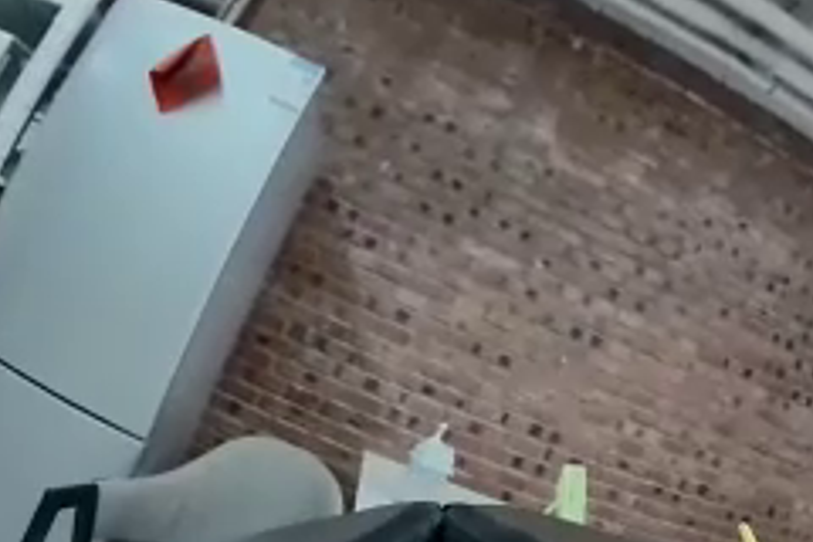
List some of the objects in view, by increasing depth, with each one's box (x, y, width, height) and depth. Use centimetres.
- yellow object: [545, 464, 44, 61], 95.9 cm
- red paper: [149, 34, 75, 81], 98.9 cm
- white bottle: [410, 423, 44, 61], 105.8 cm

